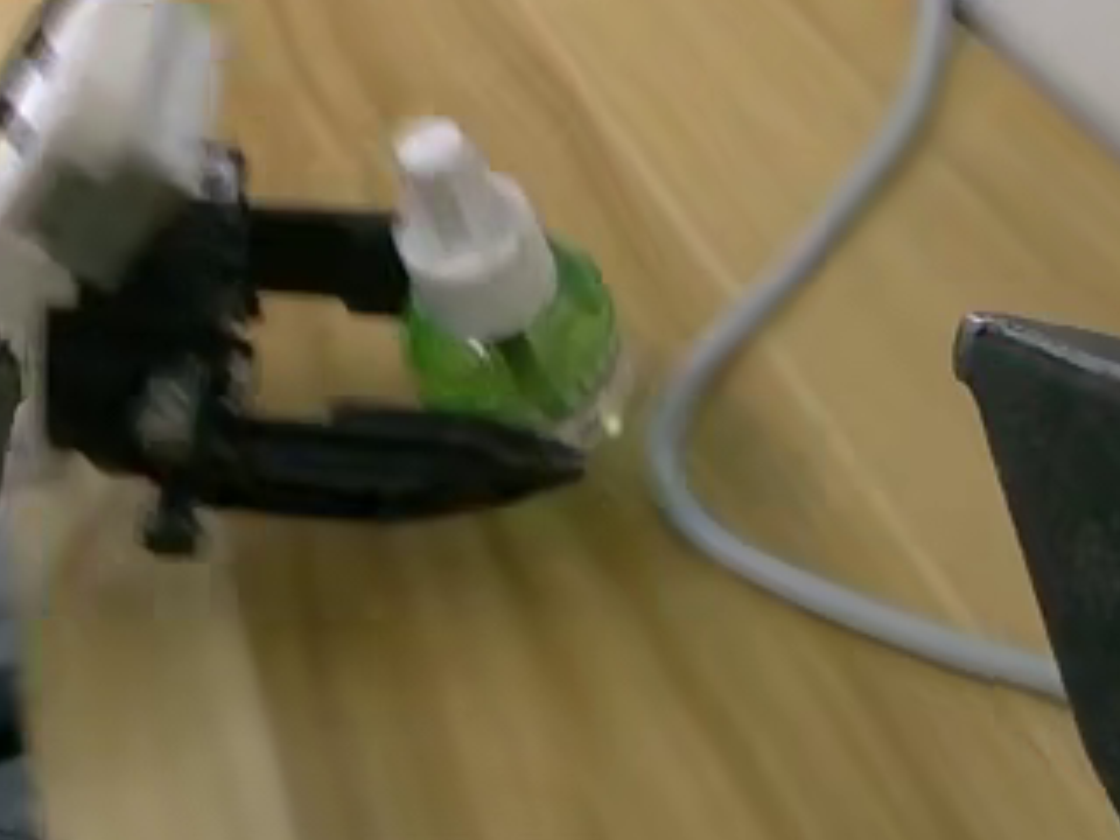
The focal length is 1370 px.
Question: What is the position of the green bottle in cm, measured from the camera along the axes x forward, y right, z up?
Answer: [31.4, 3.0, -2.1]

